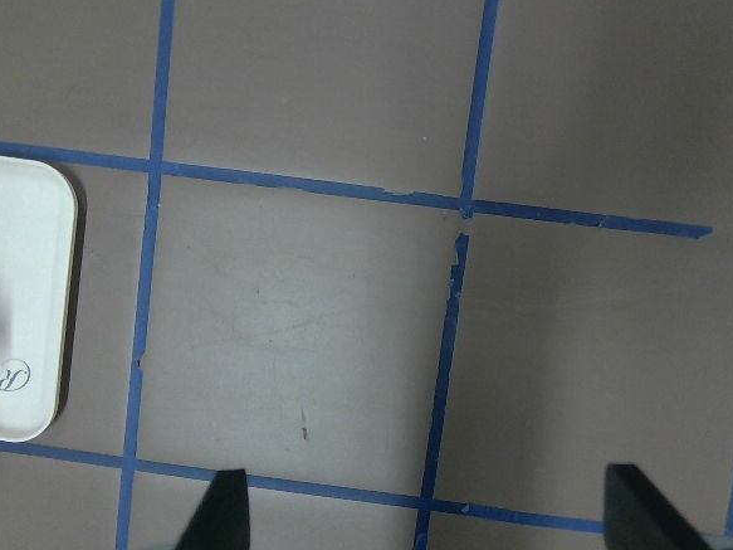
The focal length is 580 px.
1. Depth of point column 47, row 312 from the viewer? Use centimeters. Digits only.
46.8
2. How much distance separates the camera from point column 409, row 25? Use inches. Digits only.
17.0
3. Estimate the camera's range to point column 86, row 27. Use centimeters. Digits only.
44.5
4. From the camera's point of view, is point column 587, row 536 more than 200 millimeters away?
yes
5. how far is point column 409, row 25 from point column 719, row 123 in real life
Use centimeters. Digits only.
24.2
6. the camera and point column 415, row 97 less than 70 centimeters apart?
yes
